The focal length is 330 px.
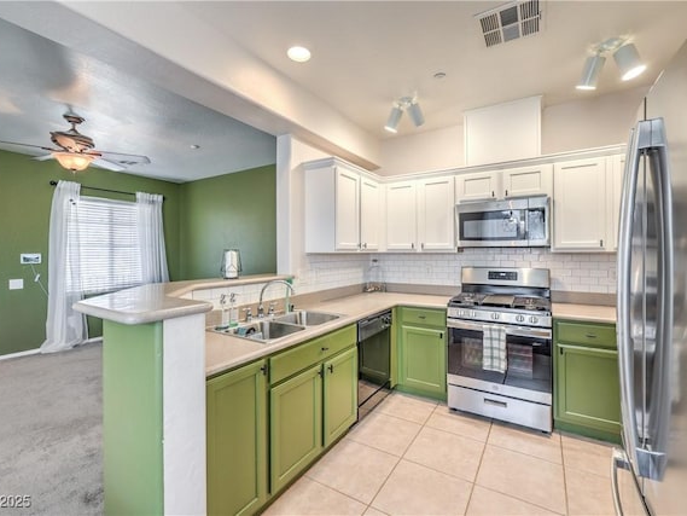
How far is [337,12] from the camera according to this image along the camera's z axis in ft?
6.66

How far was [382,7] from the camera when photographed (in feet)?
6.54

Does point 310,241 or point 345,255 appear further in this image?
point 345,255

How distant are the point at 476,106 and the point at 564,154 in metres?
0.95

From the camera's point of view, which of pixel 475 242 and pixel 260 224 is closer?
pixel 475 242

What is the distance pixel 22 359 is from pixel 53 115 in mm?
3266

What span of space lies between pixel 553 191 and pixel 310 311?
7.74ft

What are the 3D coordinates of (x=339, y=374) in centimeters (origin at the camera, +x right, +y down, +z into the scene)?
(-2, 83, 240)

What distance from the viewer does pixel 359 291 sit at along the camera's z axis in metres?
4.00

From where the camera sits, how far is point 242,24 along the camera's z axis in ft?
6.99

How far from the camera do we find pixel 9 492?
80.7 inches

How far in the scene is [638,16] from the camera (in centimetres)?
203

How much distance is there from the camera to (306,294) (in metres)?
3.21

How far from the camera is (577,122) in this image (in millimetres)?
3147

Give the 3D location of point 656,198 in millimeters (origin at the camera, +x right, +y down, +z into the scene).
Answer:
(761, -144, 797)

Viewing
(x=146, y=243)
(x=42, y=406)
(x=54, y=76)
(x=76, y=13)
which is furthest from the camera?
(x=146, y=243)

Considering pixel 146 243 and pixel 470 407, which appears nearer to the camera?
pixel 470 407

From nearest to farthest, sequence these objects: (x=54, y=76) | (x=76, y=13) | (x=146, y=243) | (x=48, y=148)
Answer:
(x=76, y=13) → (x=54, y=76) → (x=48, y=148) → (x=146, y=243)

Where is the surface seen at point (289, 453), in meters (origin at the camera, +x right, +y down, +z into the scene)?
(-0.32, 1.15, 1.96)

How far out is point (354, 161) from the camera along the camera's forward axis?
3.94m

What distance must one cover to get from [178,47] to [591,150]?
123 inches

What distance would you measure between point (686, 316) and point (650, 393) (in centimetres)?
29

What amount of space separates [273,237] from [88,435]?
3330 millimetres
